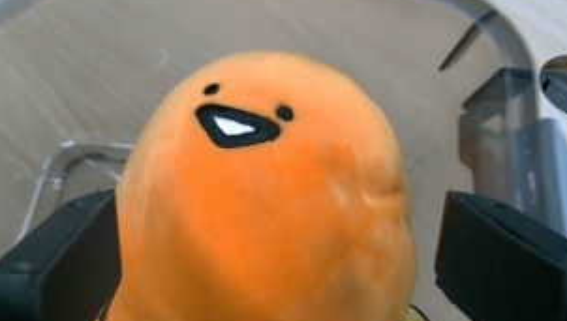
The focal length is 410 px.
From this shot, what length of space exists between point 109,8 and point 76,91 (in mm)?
74

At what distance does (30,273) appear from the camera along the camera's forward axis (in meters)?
0.059

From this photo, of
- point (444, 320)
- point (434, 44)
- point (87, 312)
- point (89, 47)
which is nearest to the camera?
point (87, 312)

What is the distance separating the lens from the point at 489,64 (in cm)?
29.8

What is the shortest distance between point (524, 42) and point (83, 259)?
1.076ft

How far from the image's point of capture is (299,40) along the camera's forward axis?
29.7 centimetres

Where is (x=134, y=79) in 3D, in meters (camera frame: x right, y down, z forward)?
(-0.103, -0.055, 0.274)

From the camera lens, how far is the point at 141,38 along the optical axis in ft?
0.947

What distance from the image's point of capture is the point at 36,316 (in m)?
0.058

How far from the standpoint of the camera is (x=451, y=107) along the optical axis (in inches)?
11.11

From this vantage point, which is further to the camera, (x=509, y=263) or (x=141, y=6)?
(x=141, y=6)

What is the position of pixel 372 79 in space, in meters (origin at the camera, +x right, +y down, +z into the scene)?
(0.059, -0.054, 0.287)

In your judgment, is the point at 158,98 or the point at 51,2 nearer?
the point at 158,98

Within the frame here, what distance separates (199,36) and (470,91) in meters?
0.189

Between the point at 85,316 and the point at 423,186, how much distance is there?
221 millimetres

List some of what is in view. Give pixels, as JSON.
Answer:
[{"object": "plush", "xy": [267, 241]}]

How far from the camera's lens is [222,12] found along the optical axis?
303 mm

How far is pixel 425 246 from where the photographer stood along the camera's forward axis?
0.242 m
